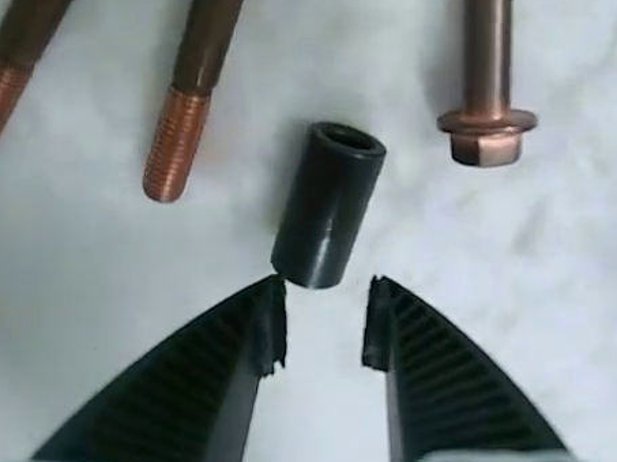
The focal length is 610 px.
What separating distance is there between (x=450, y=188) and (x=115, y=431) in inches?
3.48

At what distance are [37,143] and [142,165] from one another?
2.4 cm

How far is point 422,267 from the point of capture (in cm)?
15.2

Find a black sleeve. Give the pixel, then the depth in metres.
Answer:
(328, 203), 0.130 metres

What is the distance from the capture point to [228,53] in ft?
0.428

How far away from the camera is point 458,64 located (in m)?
0.128

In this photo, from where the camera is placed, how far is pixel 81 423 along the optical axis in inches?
3.51

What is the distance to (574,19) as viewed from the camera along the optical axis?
0.122 m

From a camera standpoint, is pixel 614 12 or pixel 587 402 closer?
pixel 614 12

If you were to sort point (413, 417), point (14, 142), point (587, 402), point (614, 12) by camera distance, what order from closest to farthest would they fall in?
point (413, 417) < point (614, 12) < point (14, 142) < point (587, 402)

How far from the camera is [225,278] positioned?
157 millimetres

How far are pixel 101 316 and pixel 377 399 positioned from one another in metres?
0.078

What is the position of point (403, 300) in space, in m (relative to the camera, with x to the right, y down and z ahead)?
(0.019, 0.014, 0.122)

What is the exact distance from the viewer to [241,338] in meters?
0.111

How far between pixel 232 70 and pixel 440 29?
45 millimetres

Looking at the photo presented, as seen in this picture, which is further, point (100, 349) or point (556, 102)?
point (100, 349)

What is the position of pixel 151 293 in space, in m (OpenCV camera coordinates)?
(-0.040, 0.016, 0.161)

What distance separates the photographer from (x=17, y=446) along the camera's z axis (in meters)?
0.189
